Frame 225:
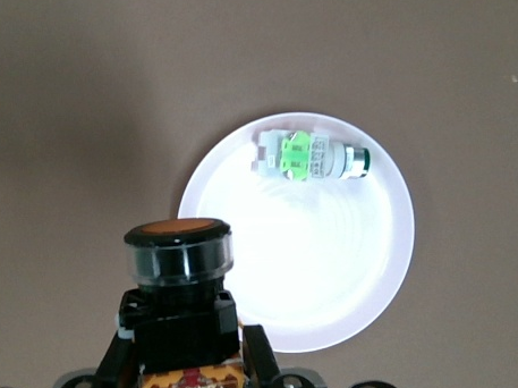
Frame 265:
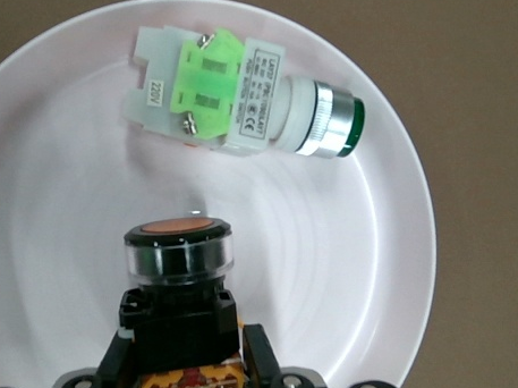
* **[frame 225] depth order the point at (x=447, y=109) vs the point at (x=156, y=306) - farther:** The point at (x=447, y=109).
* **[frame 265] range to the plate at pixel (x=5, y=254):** 149 mm.
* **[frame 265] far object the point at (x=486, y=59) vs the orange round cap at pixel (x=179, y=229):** The point at (x=486, y=59).
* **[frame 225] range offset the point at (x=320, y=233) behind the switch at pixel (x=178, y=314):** 225 mm.
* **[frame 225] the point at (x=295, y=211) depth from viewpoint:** 352 mm.
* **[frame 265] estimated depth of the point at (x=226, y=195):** 170 mm.
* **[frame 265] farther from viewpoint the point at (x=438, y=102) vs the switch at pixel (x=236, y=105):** The point at (x=438, y=102).
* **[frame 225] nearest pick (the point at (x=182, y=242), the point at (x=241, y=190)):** The point at (x=182, y=242).
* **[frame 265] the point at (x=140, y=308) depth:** 137 mm.
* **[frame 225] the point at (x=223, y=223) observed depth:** 145 mm.
